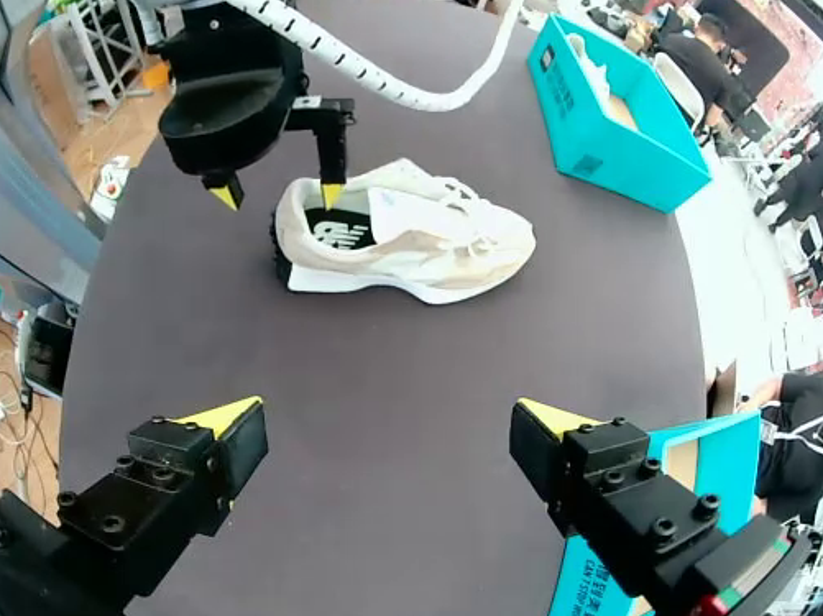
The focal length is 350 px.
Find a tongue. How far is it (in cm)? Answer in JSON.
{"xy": [396, 212], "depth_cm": 32.2}
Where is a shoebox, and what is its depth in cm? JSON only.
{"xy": [631, 145], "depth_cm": 40.3}
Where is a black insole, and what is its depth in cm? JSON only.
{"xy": [342, 229], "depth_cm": 35.3}
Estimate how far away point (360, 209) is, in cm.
35.5
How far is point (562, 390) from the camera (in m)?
0.37
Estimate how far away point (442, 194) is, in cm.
32.8
